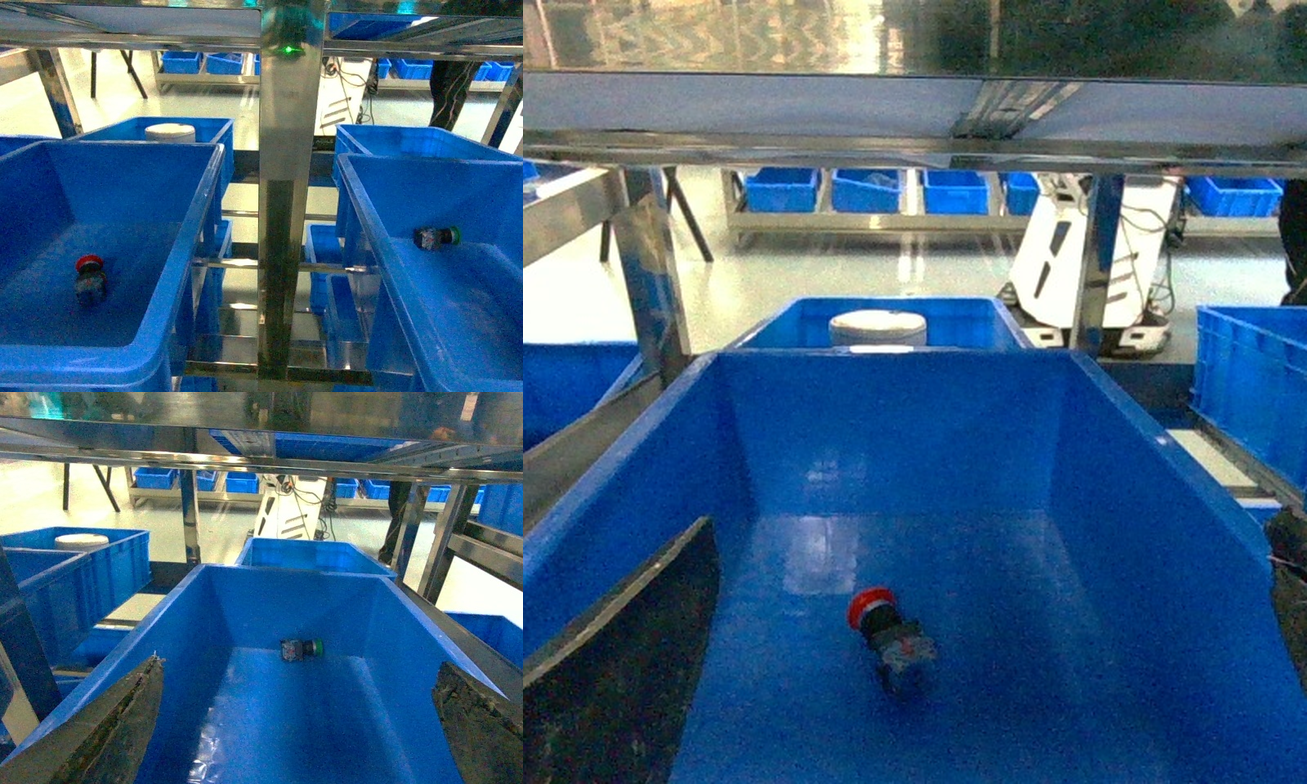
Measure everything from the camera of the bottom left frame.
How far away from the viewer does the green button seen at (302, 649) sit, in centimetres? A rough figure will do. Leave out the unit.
62
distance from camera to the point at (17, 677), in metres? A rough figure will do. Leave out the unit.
0.30
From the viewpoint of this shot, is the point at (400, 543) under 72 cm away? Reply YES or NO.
NO.
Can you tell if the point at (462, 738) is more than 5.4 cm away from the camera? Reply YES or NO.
YES.
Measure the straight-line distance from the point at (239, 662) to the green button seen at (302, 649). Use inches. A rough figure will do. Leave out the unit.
5
